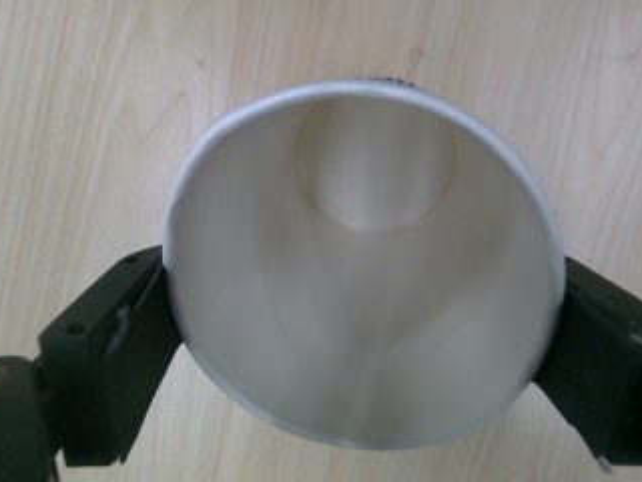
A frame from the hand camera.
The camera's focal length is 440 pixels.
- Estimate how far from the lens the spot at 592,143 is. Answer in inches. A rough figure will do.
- 7 inches
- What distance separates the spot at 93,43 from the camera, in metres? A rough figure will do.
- 0.17 metres
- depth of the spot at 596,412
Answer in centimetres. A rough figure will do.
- 7 centimetres
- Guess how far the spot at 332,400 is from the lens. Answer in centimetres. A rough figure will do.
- 10 centimetres
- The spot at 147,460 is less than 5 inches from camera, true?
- nope
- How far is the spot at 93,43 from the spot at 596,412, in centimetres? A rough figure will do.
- 20 centimetres
